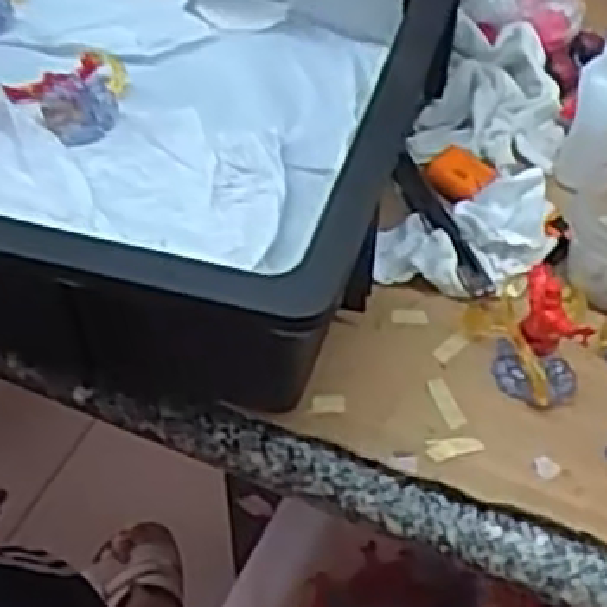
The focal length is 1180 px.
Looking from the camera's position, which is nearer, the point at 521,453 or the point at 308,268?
the point at 308,268

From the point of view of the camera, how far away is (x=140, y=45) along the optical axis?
0.677 metres

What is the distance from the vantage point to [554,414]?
19.54 inches

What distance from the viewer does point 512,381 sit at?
1.661 feet

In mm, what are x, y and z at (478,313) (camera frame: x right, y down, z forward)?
(79, 5, 533)

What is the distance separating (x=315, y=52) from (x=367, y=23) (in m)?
0.040

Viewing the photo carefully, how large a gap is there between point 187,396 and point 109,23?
267 millimetres

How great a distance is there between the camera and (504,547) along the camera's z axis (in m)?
0.467

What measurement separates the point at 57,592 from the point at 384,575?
1.131ft

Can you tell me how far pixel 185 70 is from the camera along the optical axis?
676mm

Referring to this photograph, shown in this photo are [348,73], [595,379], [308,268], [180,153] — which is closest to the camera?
[308,268]

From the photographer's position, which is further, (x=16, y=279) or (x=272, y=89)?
(x=272, y=89)

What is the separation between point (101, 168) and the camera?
604mm

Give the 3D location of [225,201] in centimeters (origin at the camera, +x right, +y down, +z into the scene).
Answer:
(-3.7, -4.9, 57.8)

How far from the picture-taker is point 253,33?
0.692 m

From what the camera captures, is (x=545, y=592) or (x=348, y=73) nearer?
(x=545, y=592)

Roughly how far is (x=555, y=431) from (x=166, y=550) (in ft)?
2.407

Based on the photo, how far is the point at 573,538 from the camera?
1.521 feet

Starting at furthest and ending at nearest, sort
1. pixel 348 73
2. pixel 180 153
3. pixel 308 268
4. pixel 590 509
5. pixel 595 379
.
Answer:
pixel 348 73 > pixel 180 153 > pixel 595 379 > pixel 590 509 > pixel 308 268

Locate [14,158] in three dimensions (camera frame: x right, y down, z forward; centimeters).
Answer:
(-14.5, -7.2, 61.1)

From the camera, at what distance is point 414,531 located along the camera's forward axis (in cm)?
47.8

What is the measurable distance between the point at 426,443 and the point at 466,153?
0.180 m

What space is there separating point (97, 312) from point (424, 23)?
0.193 m
